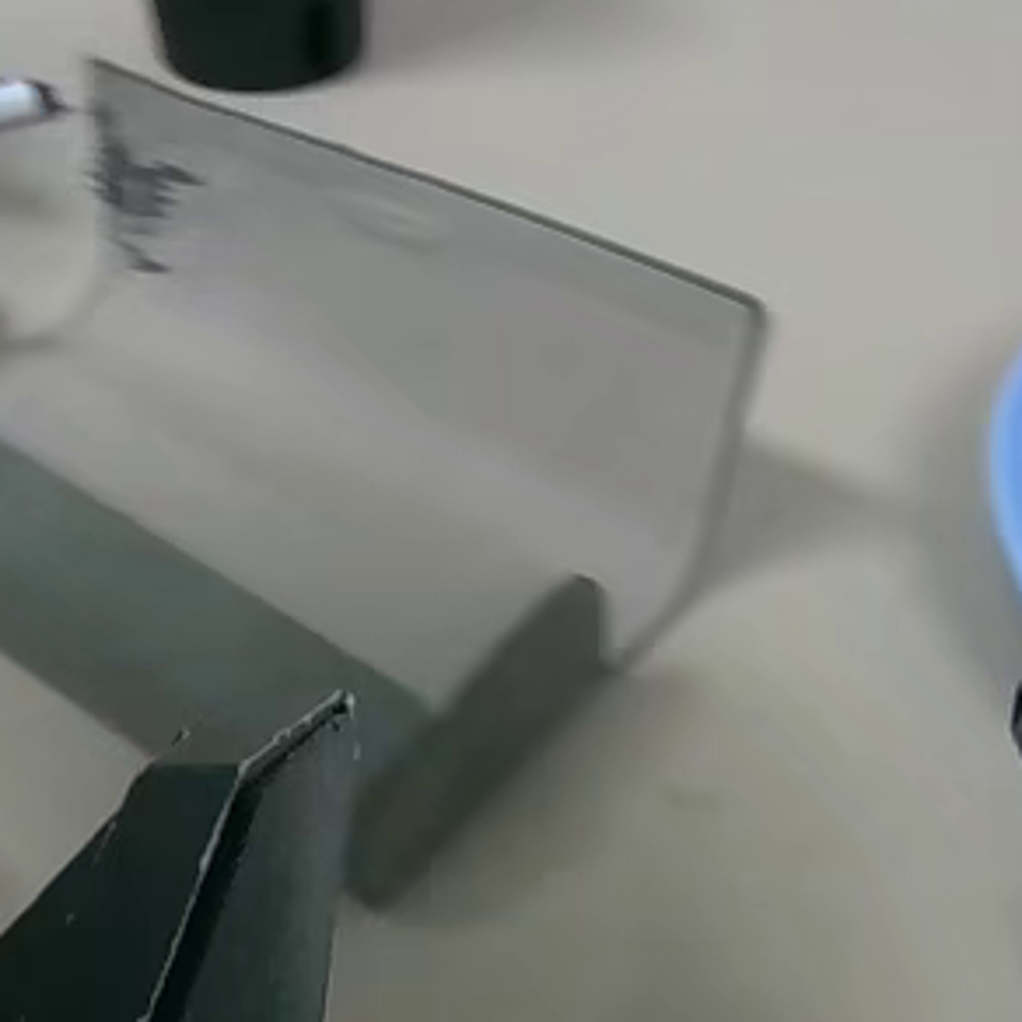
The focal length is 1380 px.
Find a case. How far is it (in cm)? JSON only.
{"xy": [264, 414], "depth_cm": 25.1}
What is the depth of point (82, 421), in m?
0.252
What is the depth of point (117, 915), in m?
0.070
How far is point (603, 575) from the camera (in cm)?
21.7
